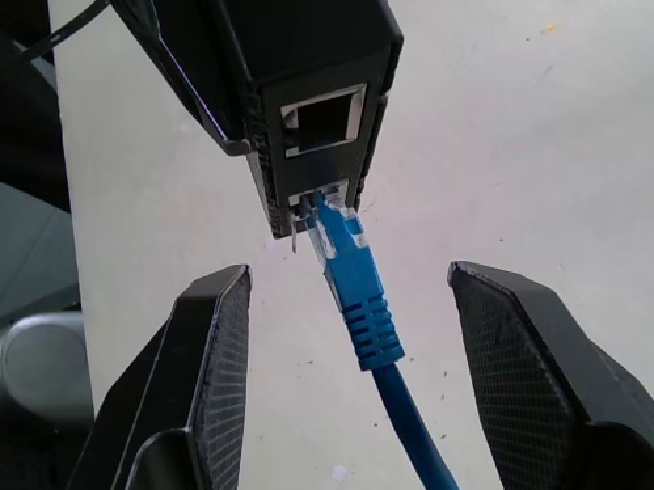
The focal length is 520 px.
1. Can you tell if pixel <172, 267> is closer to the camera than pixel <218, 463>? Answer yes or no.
No.
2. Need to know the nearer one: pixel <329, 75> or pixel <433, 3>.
Pixel <329, 75>.
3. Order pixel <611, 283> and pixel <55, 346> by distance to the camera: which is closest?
Pixel <611, 283>.
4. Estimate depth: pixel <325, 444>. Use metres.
0.185 m.
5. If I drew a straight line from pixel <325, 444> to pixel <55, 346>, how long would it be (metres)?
0.281 m.
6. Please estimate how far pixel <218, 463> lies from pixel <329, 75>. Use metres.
0.053 m.
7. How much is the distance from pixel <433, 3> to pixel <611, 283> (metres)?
0.156 m.
